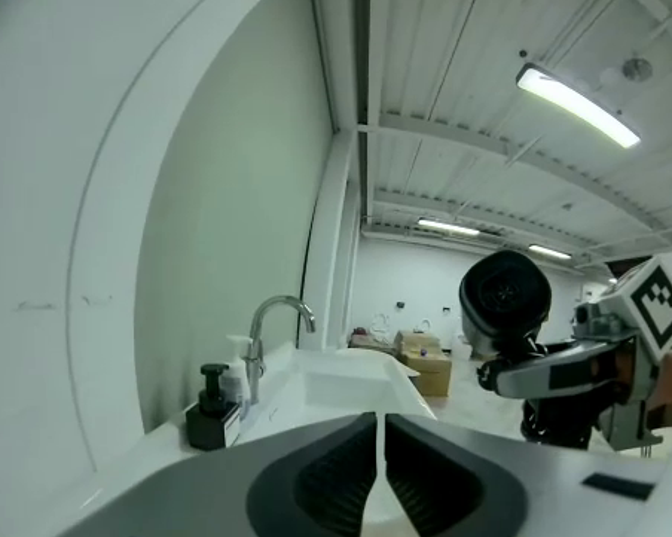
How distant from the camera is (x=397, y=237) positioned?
455.9 centimetres

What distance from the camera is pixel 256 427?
384 millimetres

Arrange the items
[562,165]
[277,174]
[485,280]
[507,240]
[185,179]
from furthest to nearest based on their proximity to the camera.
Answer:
[507,240]
[562,165]
[277,174]
[185,179]
[485,280]

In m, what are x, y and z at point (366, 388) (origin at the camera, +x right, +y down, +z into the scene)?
(0.099, 0.432, 0.728)

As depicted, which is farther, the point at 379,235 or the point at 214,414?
the point at 379,235

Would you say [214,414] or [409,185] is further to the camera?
[409,185]

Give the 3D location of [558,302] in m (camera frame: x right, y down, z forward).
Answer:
(4.946, 0.599, 3.523)

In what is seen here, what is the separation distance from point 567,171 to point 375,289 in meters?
3.812

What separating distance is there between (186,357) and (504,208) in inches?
176.13

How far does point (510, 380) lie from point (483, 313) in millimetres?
59

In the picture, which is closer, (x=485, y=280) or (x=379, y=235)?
(x=485, y=280)

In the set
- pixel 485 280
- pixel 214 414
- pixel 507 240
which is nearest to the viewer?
pixel 485 280

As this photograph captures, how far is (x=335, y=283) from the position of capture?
2.939 m

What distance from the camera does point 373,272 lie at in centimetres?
468.4

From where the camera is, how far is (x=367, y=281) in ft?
15.337

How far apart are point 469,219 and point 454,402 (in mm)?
3104

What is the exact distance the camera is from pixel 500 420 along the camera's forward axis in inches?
61.78

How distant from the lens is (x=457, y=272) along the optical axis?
4.389m

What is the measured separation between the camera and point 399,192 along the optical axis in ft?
12.322

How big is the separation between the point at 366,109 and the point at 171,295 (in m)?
2.338

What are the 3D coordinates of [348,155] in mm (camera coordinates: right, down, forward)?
(94, -1086, 2098)

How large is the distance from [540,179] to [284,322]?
3.504 meters

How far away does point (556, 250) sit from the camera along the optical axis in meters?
3.514
